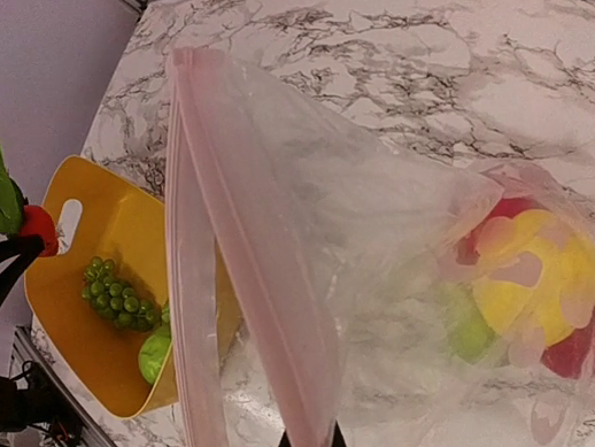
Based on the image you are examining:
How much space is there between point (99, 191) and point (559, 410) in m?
0.578

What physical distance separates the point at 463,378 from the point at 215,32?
1.772 ft

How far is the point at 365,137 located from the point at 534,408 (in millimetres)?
293

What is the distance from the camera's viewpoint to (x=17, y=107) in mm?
586

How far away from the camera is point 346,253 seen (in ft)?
1.207

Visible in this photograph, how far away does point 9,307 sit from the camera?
0.670 m

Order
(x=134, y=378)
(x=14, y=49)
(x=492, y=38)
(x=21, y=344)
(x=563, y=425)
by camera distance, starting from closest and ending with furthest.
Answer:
(x=563, y=425) < (x=492, y=38) < (x=134, y=378) < (x=14, y=49) < (x=21, y=344)

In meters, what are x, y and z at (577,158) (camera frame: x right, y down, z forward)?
(0.240, -0.057, 0.279)

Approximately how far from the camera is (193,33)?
557 mm

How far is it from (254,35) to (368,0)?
0.160 metres

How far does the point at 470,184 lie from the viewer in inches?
12.66

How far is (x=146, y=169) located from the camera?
53.7 centimetres

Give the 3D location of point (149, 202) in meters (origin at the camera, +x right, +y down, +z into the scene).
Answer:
(-0.198, -0.028, 0.508)

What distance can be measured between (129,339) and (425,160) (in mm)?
406

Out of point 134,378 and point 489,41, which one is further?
point 134,378

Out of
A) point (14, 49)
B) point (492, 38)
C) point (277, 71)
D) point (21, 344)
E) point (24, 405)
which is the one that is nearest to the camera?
point (492, 38)

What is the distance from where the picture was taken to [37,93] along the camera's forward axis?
2.004 feet

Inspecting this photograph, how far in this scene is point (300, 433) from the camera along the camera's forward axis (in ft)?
0.258

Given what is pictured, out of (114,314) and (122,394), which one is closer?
(122,394)

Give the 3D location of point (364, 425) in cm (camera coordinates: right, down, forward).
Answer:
(6.0, 18.2, 32.2)

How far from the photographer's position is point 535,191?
0.292 meters

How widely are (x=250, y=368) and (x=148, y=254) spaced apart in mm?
207

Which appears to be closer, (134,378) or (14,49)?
(134,378)
